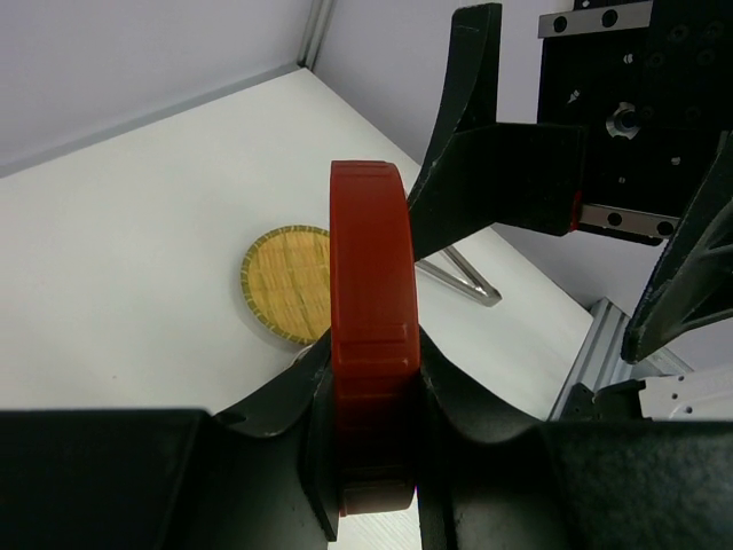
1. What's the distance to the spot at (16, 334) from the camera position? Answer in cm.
Roughly 44.1 cm
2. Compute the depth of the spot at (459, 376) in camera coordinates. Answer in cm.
Roughly 9.4 cm
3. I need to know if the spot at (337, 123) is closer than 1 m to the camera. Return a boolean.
True
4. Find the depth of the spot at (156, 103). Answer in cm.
Roughly 65.4 cm
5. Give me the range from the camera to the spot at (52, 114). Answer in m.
Roughly 0.537 m
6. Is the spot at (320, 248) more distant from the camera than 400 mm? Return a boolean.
True
